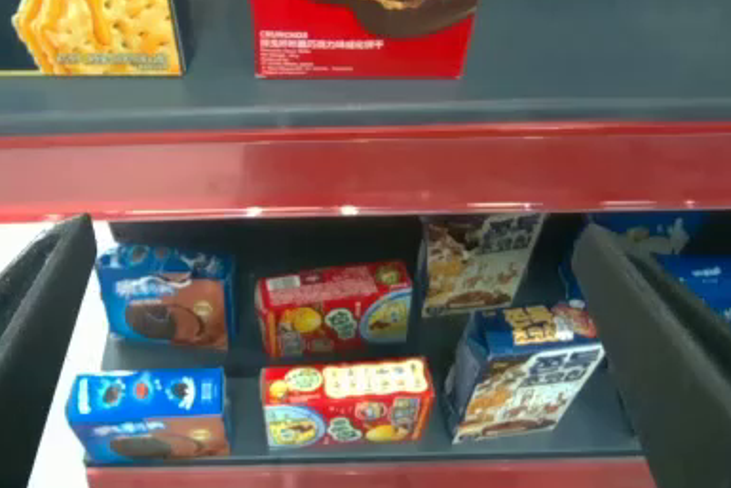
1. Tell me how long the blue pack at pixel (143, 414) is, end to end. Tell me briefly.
About 5.4 inches.
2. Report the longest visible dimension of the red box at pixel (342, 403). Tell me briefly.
Approximately 5.9 inches.
